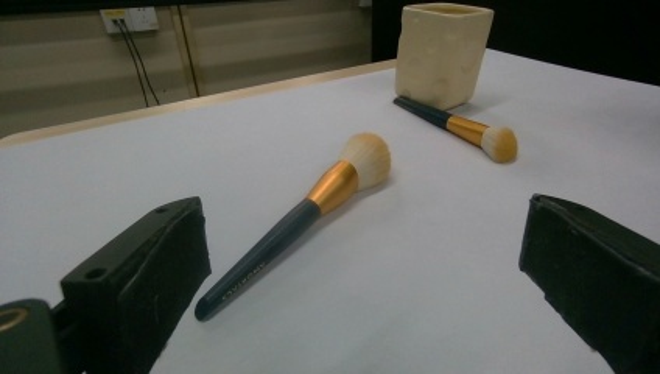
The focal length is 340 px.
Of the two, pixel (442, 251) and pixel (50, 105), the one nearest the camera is pixel (442, 251).
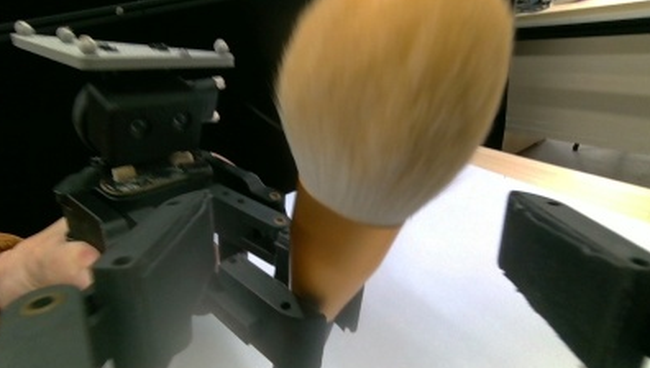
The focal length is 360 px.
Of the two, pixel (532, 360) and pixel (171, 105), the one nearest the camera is pixel (171, 105).
